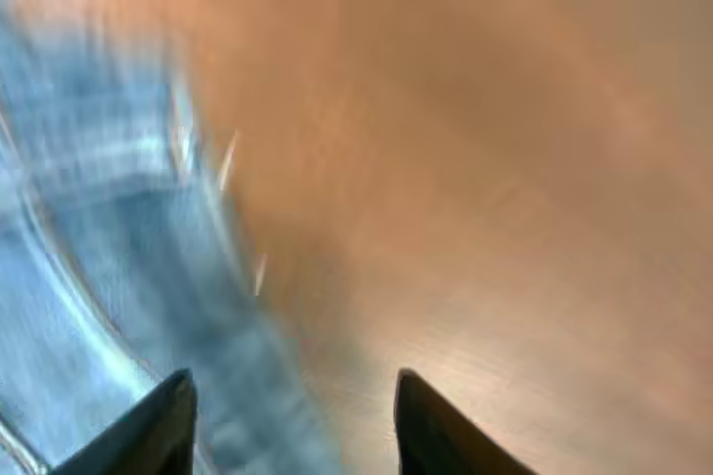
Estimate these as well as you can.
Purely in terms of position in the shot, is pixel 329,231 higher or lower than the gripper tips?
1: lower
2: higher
2
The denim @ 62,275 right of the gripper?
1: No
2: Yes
1
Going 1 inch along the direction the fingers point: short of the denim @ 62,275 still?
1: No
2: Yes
2
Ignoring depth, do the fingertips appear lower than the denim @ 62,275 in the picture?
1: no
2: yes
2
